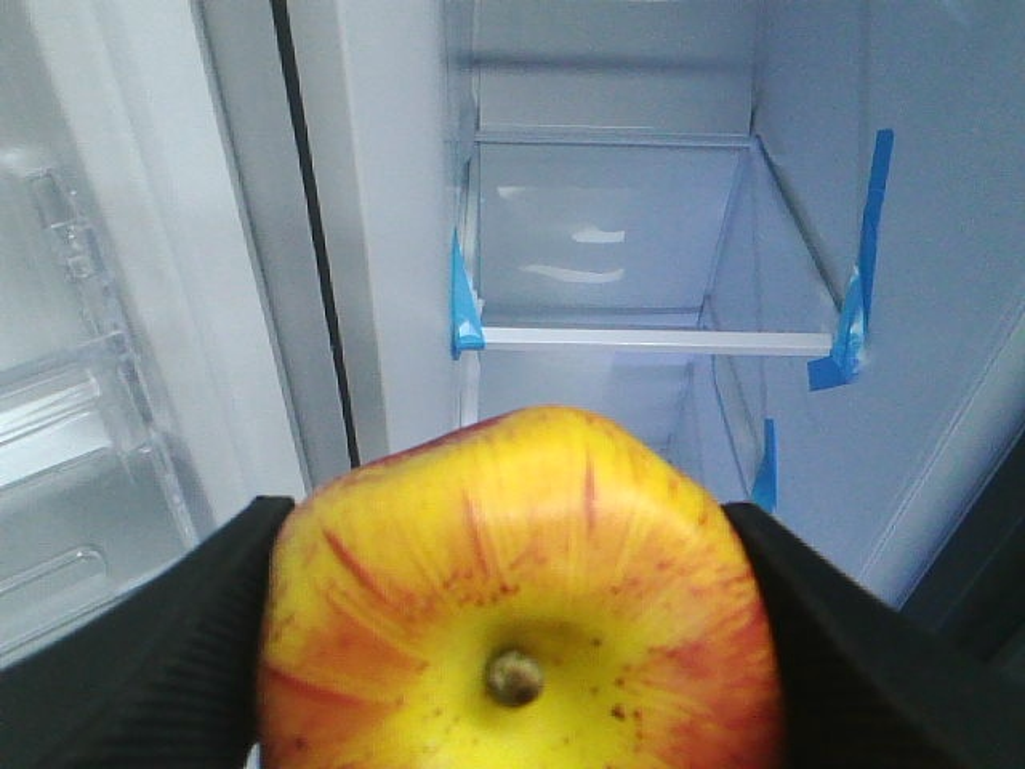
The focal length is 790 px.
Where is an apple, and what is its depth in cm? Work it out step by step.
Position in the image: (510, 593)
Edge pixels: (269, 587), (756, 587)
Apparent span = 756 - 269 = 487 px
Real span ≈ 5.7 cm
Distance = focal length * real span / apparent span = 790 * 5.7 / 487 = 9.2 cm
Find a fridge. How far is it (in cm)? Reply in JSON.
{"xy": [314, 236], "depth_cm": 30.5}
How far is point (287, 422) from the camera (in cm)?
32.7
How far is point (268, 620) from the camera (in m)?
0.09
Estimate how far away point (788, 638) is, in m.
0.08
